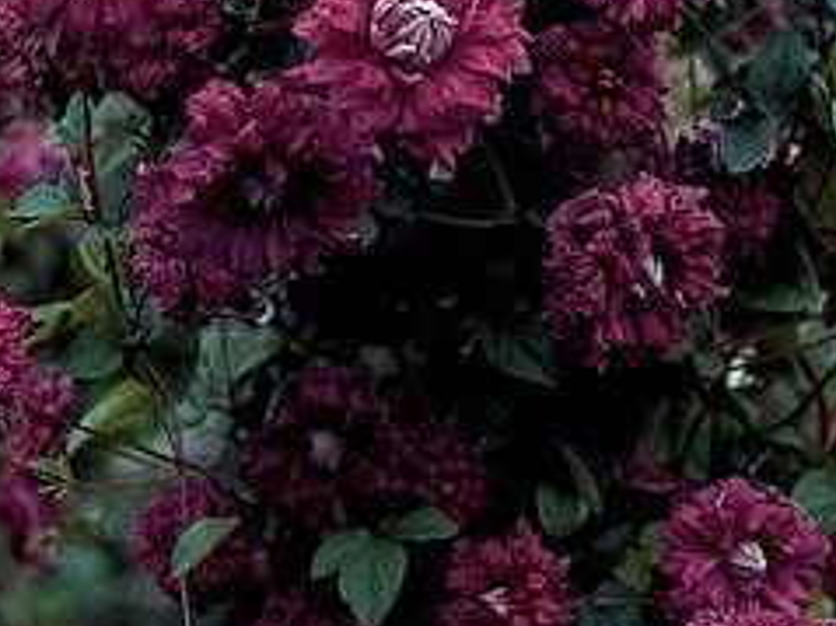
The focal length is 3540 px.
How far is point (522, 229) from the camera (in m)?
0.975
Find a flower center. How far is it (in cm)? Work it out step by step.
Location: (411, 29)
Endpoints: (376, 5), (445, 50)
Span in the image = sqrt((445 - 376)^2 + (50 - 5)^2) = 82 px
Actual span ≈ 1.9 cm
Distance from the camera = focal length * actual span / span in the image = 3540 * 1.9 / 82 = 82.0 cm
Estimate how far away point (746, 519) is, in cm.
91.2
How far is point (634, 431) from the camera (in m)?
0.994
